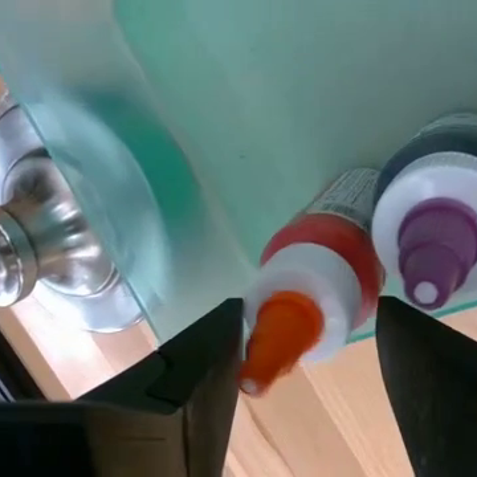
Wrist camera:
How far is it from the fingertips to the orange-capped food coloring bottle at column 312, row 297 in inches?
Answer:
0.4in
